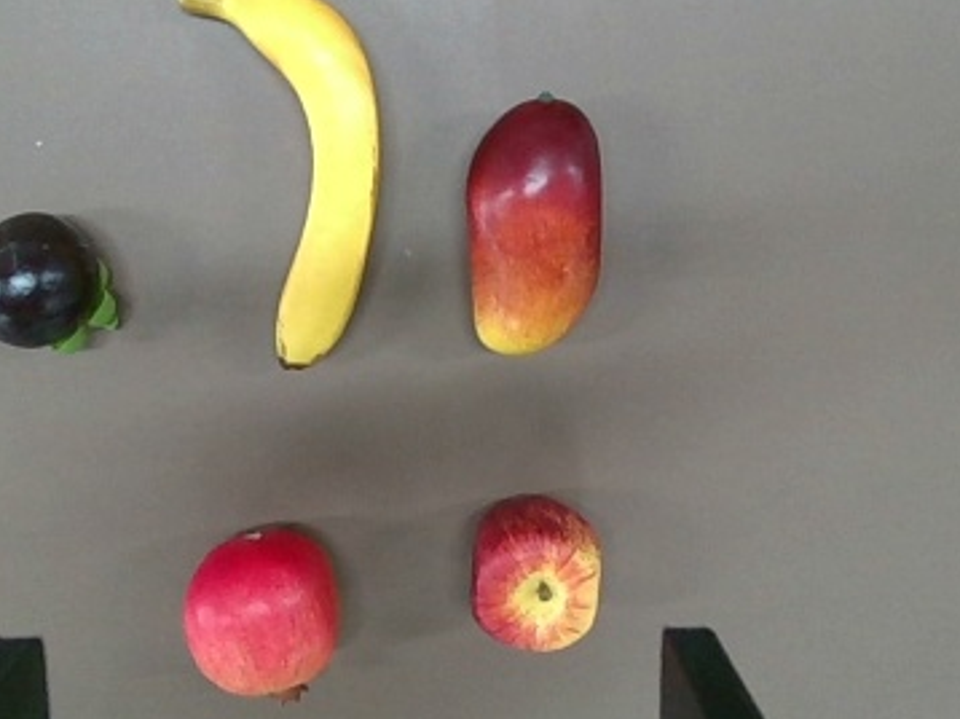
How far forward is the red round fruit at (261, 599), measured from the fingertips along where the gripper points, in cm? Close to 31.6 centimetres.
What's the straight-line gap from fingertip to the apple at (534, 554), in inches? 13.4 inches away.
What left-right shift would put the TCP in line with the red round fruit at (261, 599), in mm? Estimate: 68 millimetres left.
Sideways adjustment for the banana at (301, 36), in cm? 4.7 centimetres left, more or less.
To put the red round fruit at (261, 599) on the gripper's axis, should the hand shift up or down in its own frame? It's down.
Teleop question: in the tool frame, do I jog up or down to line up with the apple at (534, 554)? Move the gripper down.
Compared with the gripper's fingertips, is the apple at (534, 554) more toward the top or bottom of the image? The apple at (534, 554) is closer to the top edge than the gripper's fingertips.
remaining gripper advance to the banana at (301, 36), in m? About 0.320 metres.
